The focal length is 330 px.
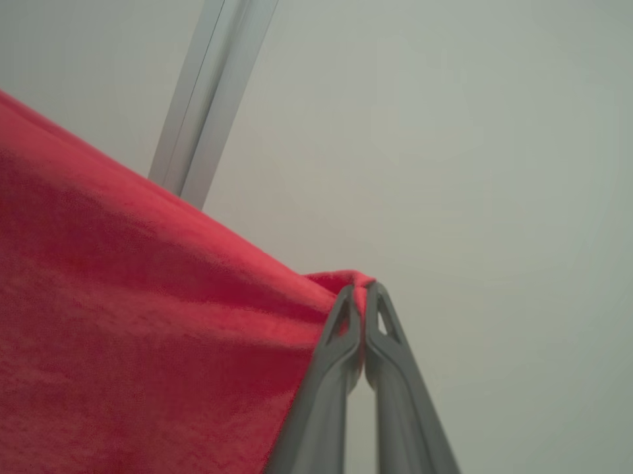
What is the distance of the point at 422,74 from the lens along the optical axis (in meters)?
0.339

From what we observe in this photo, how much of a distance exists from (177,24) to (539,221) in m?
0.430

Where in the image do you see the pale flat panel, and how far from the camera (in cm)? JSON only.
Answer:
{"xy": [562, 198], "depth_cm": 31.1}

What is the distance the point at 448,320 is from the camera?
1.082ft

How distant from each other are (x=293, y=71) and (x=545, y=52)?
25.7cm

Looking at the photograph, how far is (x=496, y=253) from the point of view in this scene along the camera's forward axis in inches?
12.53

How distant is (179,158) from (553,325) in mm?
447

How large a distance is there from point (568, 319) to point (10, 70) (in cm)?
68.3

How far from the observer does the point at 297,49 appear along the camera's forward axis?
358mm

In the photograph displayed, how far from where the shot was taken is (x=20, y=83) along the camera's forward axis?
0.411 metres

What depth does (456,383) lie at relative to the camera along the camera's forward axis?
0.332m

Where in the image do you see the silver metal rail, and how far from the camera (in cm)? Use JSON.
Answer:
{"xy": [212, 99], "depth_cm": 38.2}

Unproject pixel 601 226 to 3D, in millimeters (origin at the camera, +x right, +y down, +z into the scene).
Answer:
(296, -13, 303)

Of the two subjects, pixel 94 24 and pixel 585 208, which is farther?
pixel 94 24

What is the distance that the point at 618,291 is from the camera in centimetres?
29.8

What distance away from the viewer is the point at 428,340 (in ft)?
1.102

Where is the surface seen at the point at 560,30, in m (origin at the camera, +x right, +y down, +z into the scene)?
(0.242, -0.208, 0.305)

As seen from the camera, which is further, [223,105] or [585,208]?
[223,105]
